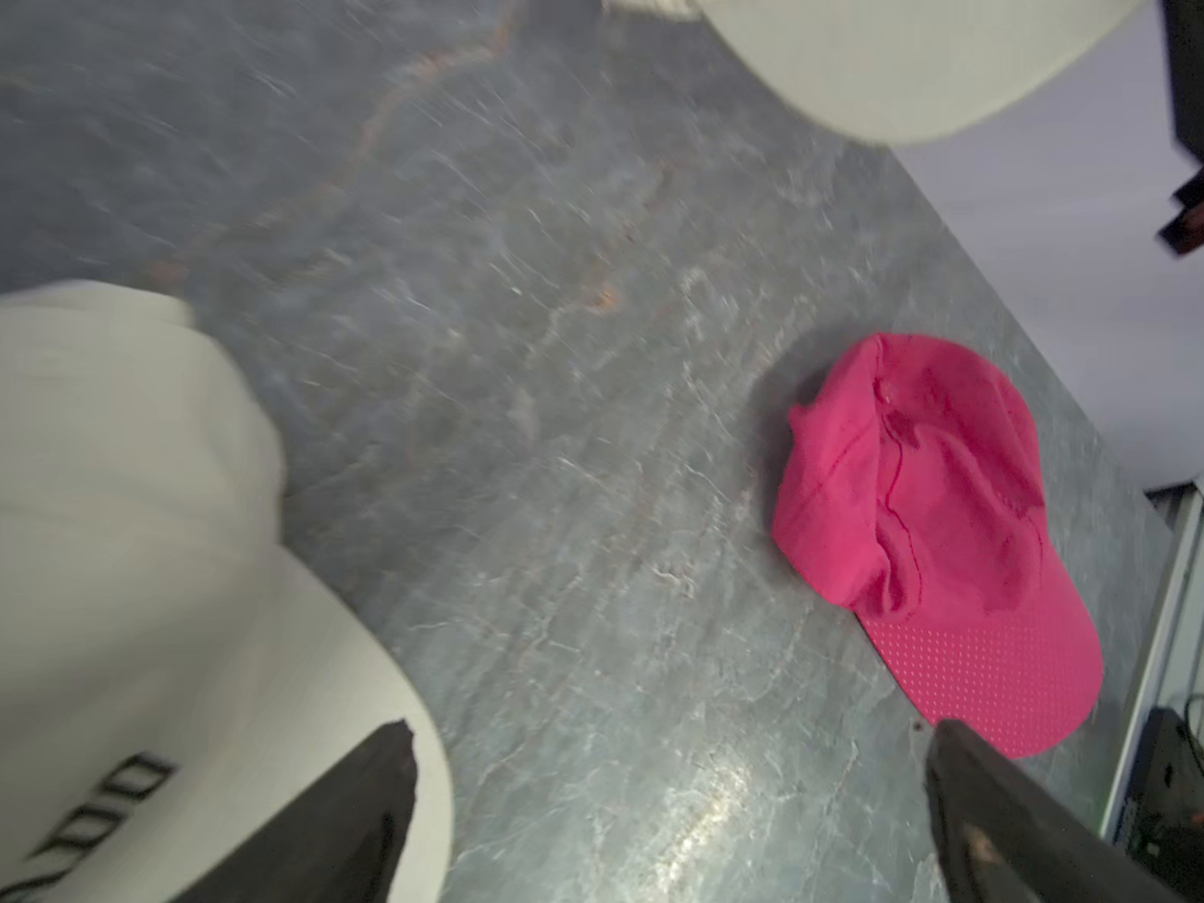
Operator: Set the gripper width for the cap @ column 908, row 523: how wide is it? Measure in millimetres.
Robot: 132
